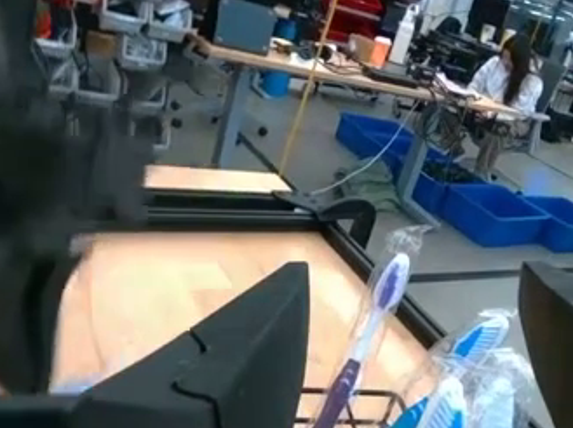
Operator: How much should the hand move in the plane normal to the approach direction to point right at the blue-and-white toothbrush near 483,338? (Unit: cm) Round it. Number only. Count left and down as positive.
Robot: -5, 11
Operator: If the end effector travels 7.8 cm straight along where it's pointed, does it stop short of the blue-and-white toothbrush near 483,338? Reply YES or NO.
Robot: YES.
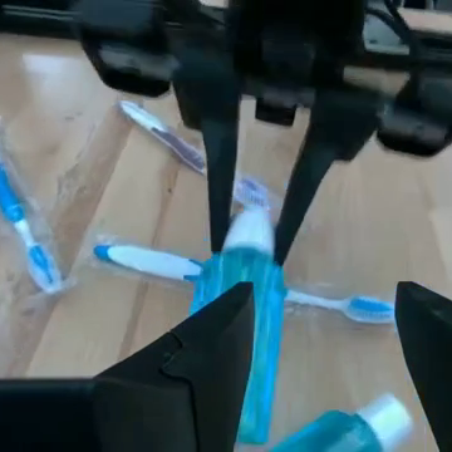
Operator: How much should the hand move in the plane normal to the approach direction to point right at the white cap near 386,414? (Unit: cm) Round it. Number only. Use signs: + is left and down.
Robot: -3, 9
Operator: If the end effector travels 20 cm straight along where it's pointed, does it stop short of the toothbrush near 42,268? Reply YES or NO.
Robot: NO.
